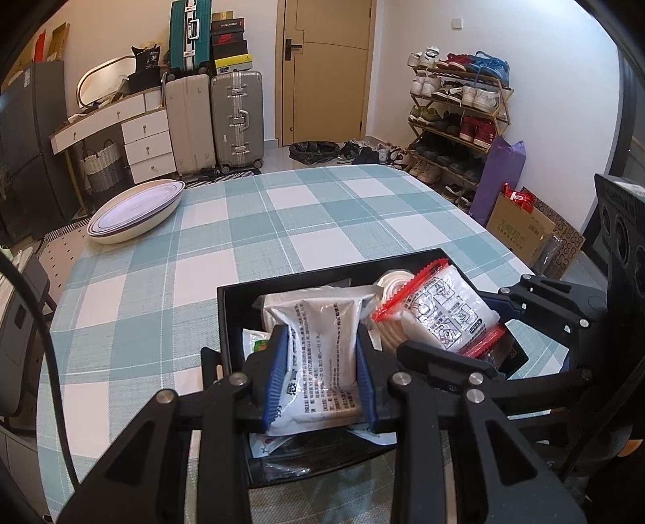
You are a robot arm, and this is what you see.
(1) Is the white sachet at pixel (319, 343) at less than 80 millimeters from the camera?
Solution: no
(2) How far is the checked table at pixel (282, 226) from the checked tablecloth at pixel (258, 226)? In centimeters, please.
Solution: Estimated: 3.4 centimeters.
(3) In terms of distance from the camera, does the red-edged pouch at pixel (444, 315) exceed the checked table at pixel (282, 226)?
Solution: no
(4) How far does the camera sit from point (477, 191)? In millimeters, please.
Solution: Around 1129 millimeters.
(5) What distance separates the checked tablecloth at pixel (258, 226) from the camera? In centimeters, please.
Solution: Around 33.2 centimeters.
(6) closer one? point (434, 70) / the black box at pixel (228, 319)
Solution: The black box at pixel (228, 319) is closer to the camera.
